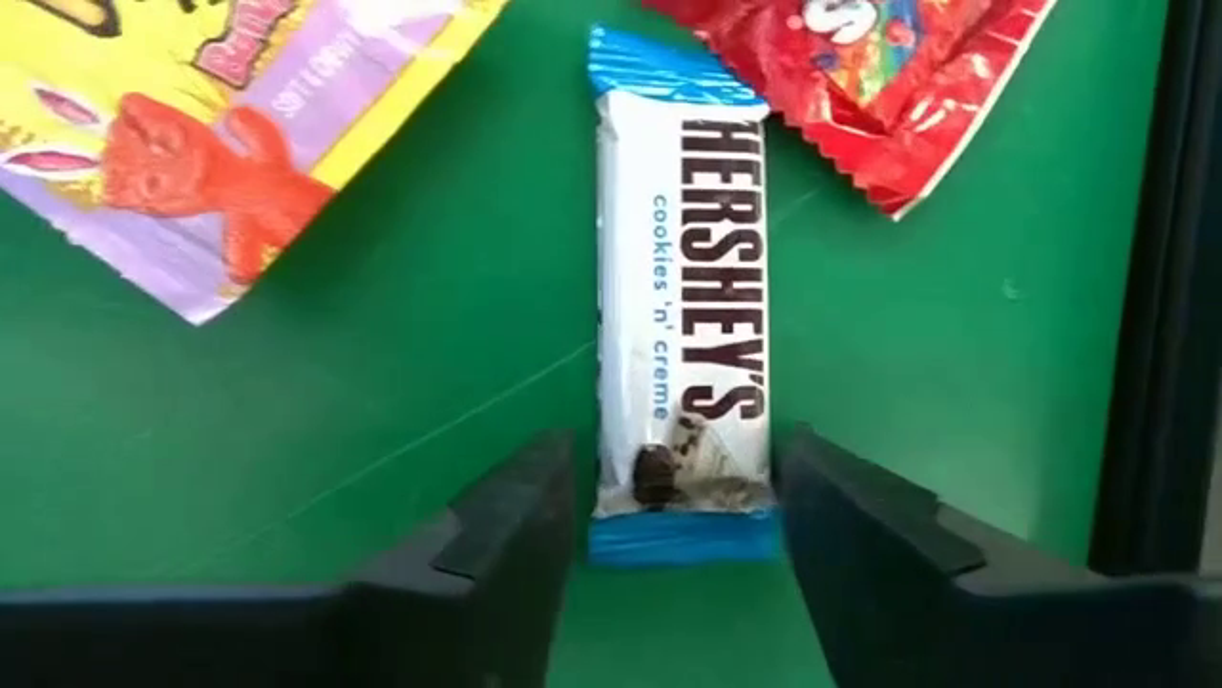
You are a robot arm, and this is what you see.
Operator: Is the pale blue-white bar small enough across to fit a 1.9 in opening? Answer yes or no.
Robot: yes
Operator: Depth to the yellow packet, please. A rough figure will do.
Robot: 3 in.
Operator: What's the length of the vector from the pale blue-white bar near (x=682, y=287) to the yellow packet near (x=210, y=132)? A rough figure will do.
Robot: That's roughly 3 in.
